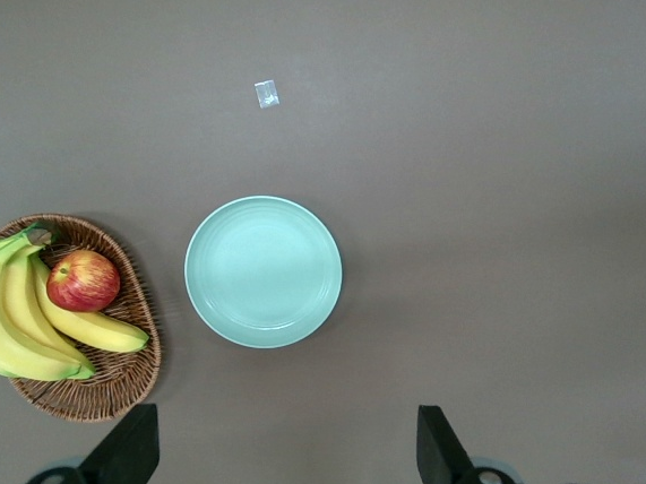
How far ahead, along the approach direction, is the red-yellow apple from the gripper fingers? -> Approx. 338 mm.
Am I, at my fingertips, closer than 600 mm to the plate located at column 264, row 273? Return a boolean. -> true
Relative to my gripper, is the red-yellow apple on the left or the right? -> Pretty sure it's left.
